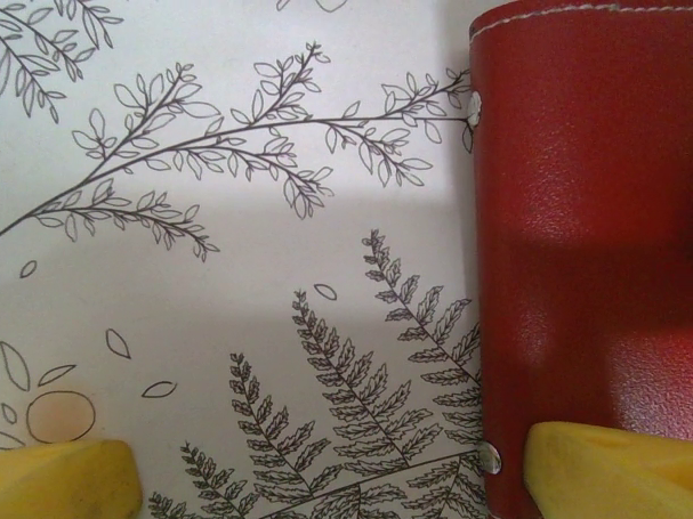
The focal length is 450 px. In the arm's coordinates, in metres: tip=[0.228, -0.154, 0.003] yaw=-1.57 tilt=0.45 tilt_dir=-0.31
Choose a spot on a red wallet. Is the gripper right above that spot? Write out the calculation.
Red wallet: pixel (582, 84)
Spot straight below the gripper: (339, 435)
Error right in the picture ≈ 0.044 m
Error up in the picture ≈ 0.069 m
Picture right, in the arm's axes = (cos(yaw), sin(yaw)) = (cos(-1.57), sin(-1.57)) = (0.001, -1.000)
Picture up, in the arm's axes = (-sin(yaw), cos(yaw)) = (1.000, 0.001)
Move = error right × picture right + error up × picture up = 0.044 × (0.001, -1.000) + 0.069 × (1.000, 0.001) = (0.069, -0.044) m
New position = tip + move = (0.228, -0.154) + (0.069, -0.044) = (0.297, -0.198) m
Length of the move = √(0.069² + (-0.044)²) = 0.082 m
Lined up (within 0.02 m)? 0.082 ≥ 0.02, so no
